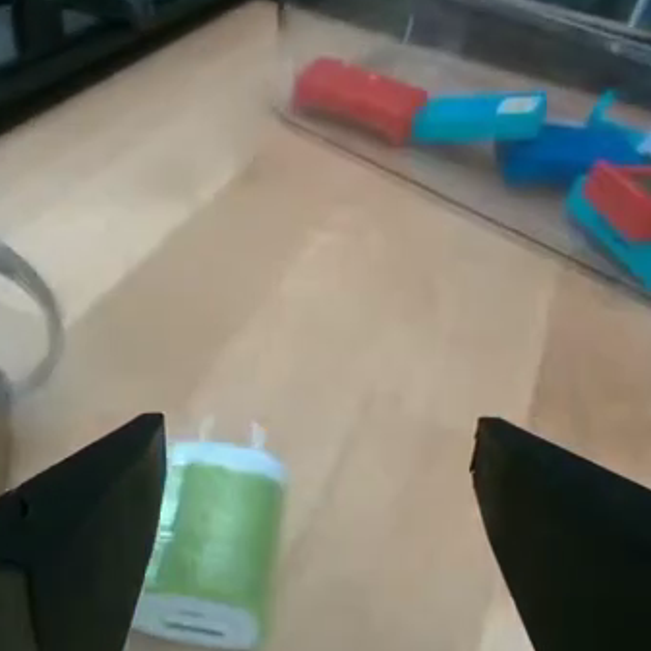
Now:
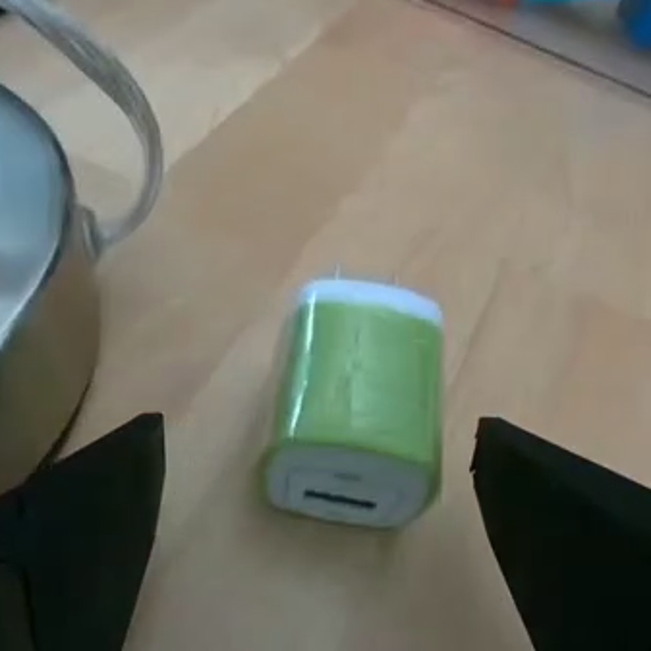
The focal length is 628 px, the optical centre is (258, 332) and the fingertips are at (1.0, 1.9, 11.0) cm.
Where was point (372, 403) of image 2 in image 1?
[215, 554]
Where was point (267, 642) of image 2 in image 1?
out of view
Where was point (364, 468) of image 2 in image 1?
[205, 609]
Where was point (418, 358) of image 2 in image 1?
[256, 512]
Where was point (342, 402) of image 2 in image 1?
[190, 554]
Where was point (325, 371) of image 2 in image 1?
[179, 527]
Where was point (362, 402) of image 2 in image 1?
[206, 554]
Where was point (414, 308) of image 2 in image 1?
[258, 466]
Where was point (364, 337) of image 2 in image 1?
[211, 495]
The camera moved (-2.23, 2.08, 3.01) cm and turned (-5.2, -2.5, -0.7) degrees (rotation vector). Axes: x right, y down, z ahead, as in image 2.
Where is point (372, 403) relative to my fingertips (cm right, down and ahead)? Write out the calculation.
Match in image 1: (215, 554)
Lens distortion: small
Corrected for the turn = (215, 554) rotated by (5.2, 2.5, 0.7) degrees = (241, 491)
Disparity in x = 241 - 372 = -131 px
Pixels from centre = 241 - 258 = -17 px
Depth = (focal length * move right - pixels from centre * move ahead) / disparity = (628 * (-2.23) - (-17) * 3.01) / (-131) = (-1400.44 - (-51.17)) / (-131) = -1349.27 / (-131) = 10.3 cm
Right of the camera = (x - centre x) * depth / focal length = (372 - 258) * 10.3 / 628 = 1.9 cm
Down from the camera = (y - centre y) * depth / focal length = (403 - 332) * 10.3 / 628 = 1.2 cm
From the fingertips = (right, down, depth) - fingertips = (1.9, 1.2, 10.3) - (1.0, 1.9, 11.0) = (0.9, -0.7, -0.7) cm
Would closing now pinch that exact spot? yes
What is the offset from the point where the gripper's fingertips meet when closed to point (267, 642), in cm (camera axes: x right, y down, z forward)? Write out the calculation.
Match in image 1: out of view, so can't triangulate
Depth ~ 10.2 cm
Right of the camera = (x - centre x) * depth / focal length = (267 - 258) * 10.2 / 628 = 0.1 cm
Down from the camera = (y - centre y) * depth / focal length = (642 - 332) * 10.2 / 628 = 5.0 cm
From the fingertips = (right, down, depth) - fingertips = (0.1, 5.0, 10.2) - (1.0, 1.9, 11.0) = (-0.9, 3.1, -0.8) cm
Would closing now pinch that exact spot? no
